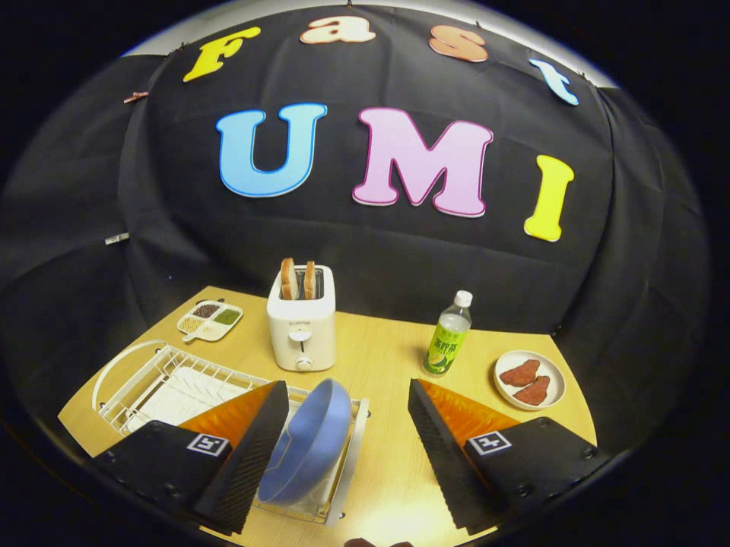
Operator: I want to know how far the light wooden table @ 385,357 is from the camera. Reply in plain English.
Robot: Close to 517 millimetres.
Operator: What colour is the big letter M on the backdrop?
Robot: Light purple or pink
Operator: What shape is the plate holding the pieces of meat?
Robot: Round
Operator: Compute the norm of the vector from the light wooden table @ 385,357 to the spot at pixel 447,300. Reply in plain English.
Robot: Close to 299 millimetres.
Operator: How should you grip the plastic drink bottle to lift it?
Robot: Gently around its sides, keeping it upright
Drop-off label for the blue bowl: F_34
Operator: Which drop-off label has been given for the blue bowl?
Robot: The blue bowl's drop-off label is F_34.
